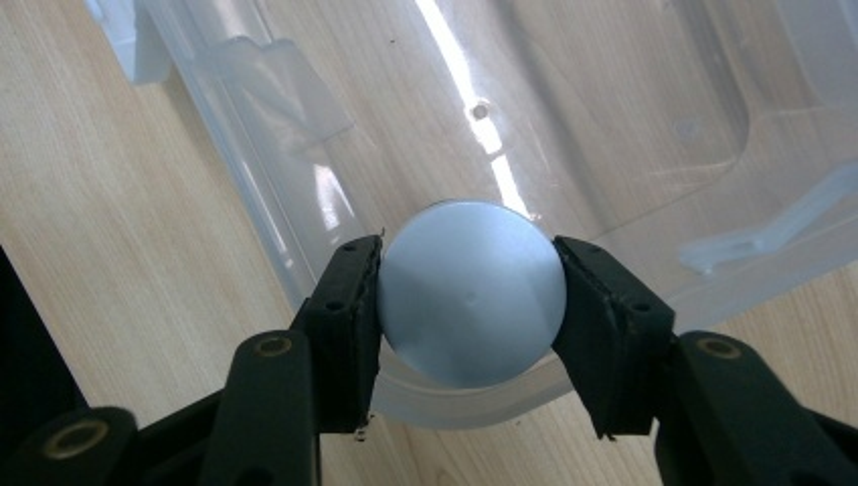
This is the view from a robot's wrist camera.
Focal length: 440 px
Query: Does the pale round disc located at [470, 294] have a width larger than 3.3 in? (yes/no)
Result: No.
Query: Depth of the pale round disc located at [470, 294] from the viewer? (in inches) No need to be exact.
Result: Roughly 3 in from the viewpoint.
